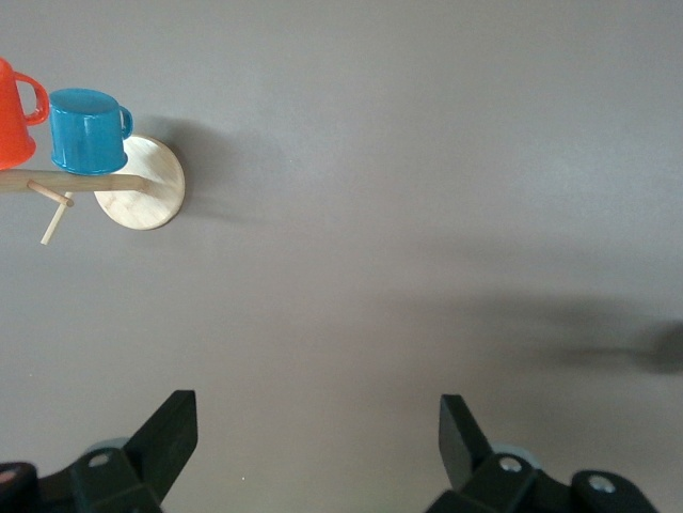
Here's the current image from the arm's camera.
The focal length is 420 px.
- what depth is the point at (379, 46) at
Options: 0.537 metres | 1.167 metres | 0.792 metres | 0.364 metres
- 0.537 metres
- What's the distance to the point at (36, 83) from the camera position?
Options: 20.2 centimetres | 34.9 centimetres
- 34.9 centimetres
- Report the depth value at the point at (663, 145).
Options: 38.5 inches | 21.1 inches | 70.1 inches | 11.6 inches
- 21.1 inches
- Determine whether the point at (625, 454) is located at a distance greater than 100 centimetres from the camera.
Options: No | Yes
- No
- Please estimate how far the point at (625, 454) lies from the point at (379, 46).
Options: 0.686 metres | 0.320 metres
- 0.686 metres
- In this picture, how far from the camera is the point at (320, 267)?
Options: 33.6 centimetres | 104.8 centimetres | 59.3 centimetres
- 59.3 centimetres
